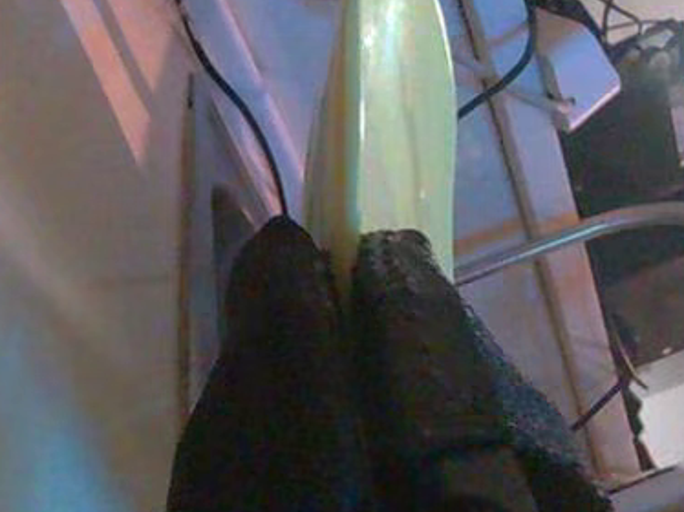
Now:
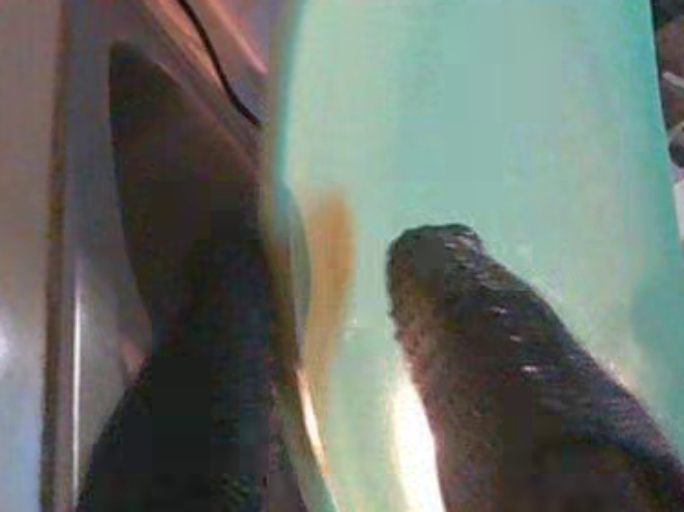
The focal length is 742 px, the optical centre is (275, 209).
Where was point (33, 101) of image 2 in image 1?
[164, 250]
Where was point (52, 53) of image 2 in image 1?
[175, 200]
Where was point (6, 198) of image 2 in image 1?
[149, 350]
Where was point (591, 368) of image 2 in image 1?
on the gripper
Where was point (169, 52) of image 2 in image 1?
[248, 193]
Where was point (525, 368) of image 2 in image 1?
on the gripper
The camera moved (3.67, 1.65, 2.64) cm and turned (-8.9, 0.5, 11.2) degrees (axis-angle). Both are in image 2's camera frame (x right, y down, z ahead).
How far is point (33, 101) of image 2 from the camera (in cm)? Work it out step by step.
In image 1: (164, 250)
Lens distortion: small
Without the rotation = (164, 250) rotated by (8.9, -0.5, -11.2) degrees = (156, 157)
Shift in x = 156 − 33 = 123 px
Pixels from centre = 156 − 275 = -119 px
Depth = (focal length × move right − pixels from centre × move ahead) / shift = (742 × 3.67 − (-119) × 2.64) / 123 = (2723.14 − (-314.16)) / 123 = 3037.3 / 123 = 24.7 cm
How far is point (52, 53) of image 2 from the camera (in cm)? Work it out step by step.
In image 1: (175, 200)
Lens distortion: small
Without the rotation = (175, 200) rotated by (8.9, -0.5, -11.2) degrees = (156, 105)
Shift in x = 156 − 52 = 104 px
Pixels from centre = 156 − 275 = -119 px
Depth = (focal length × move right − pixels from centre × move ahead) / shift = (742 × 3.67 − (-119) × 2.64) / 104 = (2723.14 − (-314.16)) / 104 = 3037.3 / 104 = 29.2 cm
